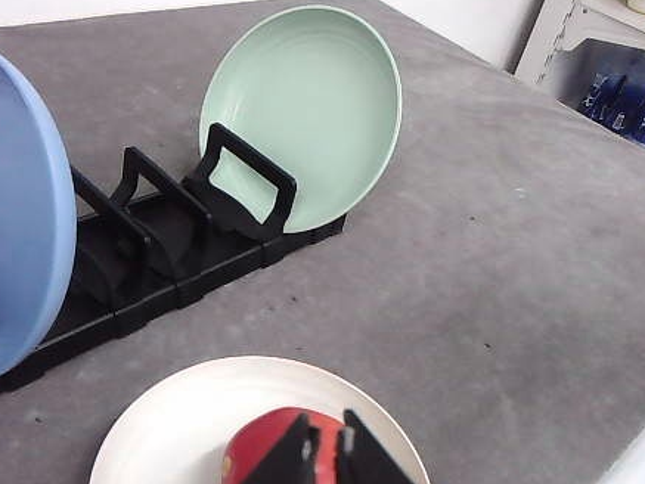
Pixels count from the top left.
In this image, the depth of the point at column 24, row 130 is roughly 39.1 cm.
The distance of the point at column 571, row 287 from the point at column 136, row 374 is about 42.3 cm.
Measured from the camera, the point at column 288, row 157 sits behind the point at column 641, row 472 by 11.7 cm.
